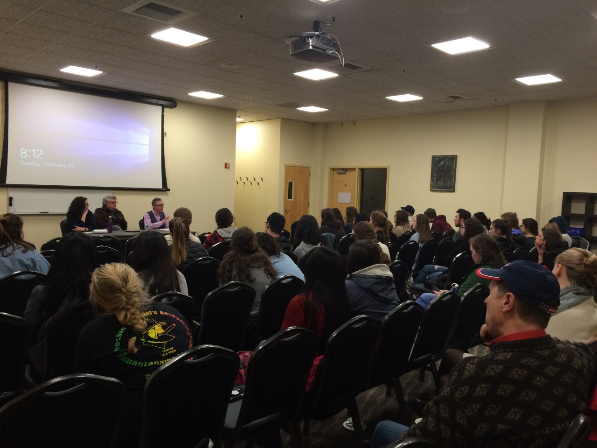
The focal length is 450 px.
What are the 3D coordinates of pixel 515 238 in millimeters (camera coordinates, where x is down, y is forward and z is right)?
(185, 5836, 2823)

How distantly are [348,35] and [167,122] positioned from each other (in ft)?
17.8

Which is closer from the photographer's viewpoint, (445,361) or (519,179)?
(445,361)

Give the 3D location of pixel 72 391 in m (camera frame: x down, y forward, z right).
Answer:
(0.48, 1.27, -0.64)

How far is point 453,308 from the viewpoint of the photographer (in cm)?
284

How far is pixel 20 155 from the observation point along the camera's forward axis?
7.50 metres

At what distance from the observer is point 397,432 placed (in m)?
1.71

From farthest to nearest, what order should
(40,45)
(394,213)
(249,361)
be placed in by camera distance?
(394,213), (40,45), (249,361)

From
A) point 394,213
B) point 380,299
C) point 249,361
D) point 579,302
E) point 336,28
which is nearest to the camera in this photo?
point 249,361

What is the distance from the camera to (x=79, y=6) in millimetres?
4461

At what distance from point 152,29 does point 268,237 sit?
301 cm

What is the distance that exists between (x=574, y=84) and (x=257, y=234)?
20.2 feet

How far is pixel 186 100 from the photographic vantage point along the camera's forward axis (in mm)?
9422

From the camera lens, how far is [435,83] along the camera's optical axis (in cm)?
728

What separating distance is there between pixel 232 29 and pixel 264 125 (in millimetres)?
6923

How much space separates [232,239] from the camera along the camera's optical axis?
346cm

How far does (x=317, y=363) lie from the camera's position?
2.20 m

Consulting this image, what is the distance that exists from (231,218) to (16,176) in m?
4.57

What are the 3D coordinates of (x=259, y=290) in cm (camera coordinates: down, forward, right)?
(51, 339, -29)

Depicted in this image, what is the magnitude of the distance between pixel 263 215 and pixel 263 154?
1618 mm

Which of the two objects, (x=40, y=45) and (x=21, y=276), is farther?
(x=40, y=45)

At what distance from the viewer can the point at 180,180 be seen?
964cm

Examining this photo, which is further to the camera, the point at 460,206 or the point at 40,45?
the point at 460,206
